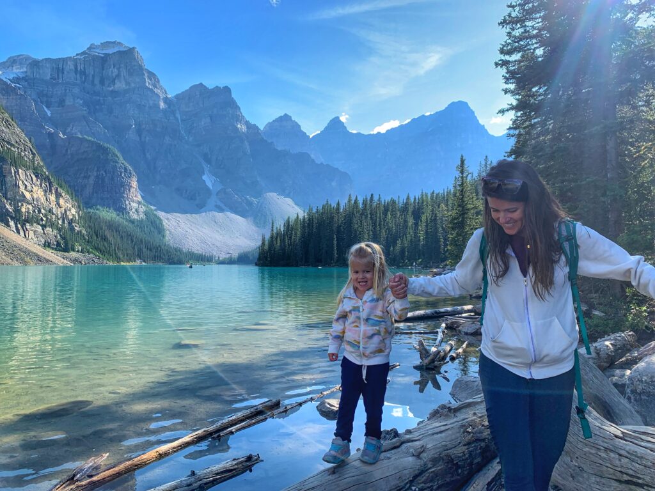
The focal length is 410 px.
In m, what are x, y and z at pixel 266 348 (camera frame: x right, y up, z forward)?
(-2.20, -3.72, 14.61)

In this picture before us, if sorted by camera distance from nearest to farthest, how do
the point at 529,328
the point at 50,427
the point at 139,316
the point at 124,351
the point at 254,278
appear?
the point at 529,328 < the point at 50,427 < the point at 124,351 < the point at 139,316 < the point at 254,278

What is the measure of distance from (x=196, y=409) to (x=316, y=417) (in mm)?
2598

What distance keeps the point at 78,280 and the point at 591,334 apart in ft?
209

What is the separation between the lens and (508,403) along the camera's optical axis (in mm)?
2676

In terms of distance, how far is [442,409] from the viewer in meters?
4.99

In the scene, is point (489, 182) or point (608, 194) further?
point (608, 194)

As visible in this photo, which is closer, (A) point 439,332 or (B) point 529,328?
(B) point 529,328

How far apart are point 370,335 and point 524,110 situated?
24812mm

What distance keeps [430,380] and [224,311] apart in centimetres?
1892

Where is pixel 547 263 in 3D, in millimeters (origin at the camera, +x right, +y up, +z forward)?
(1429, -118, 2633)

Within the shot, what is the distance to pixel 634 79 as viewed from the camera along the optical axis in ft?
52.1

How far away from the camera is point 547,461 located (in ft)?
8.82

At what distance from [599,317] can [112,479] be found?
1539 cm

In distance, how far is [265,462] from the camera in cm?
583

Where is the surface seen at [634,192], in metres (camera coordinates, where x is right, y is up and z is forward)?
(10.91, 1.88, 14.45)

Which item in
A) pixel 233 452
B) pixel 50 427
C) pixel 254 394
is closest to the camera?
pixel 233 452

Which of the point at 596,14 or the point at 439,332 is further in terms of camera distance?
the point at 596,14

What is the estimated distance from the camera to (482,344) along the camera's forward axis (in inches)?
113

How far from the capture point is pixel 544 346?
2.60 meters

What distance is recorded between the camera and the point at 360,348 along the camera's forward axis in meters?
4.05

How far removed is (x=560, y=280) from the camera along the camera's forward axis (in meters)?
2.65

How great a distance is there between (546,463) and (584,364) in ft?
10.2
